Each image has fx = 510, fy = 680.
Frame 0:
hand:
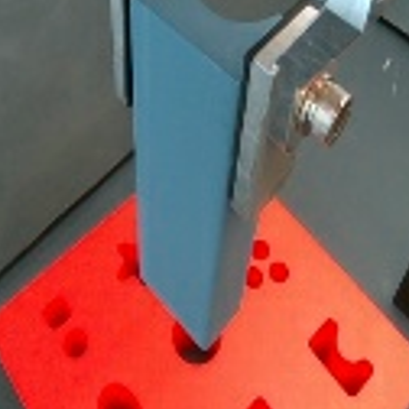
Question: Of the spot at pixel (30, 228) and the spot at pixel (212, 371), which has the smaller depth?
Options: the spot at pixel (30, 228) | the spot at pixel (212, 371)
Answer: the spot at pixel (212, 371)

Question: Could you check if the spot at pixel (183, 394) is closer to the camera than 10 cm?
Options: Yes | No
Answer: No

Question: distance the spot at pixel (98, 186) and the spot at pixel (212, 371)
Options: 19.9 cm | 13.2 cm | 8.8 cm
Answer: 19.9 cm

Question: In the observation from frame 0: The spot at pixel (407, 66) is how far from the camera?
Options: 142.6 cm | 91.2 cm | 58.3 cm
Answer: 58.3 cm

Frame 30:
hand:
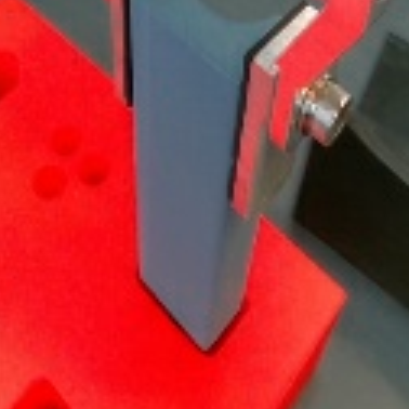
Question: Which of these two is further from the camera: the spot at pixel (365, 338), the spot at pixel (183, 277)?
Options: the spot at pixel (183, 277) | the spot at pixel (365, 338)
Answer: the spot at pixel (365, 338)

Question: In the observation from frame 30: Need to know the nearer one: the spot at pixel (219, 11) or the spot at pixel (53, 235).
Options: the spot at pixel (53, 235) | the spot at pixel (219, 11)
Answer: the spot at pixel (53, 235)

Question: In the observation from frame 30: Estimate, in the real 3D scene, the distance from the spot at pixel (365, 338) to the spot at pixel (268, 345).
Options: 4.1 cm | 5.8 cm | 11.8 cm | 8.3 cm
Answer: 8.3 cm

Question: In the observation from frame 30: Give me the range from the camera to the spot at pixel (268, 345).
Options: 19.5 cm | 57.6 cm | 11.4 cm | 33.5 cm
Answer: 19.5 cm

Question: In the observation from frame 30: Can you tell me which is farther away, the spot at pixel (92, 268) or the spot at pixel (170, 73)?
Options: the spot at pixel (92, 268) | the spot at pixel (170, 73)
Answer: the spot at pixel (92, 268)

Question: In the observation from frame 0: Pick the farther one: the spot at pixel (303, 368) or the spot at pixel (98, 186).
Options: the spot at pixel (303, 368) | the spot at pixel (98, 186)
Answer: the spot at pixel (98, 186)

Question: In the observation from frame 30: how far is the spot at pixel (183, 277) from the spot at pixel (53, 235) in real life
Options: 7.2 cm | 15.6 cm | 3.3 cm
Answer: 7.2 cm

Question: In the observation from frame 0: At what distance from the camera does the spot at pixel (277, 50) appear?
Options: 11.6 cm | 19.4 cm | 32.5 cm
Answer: 11.6 cm

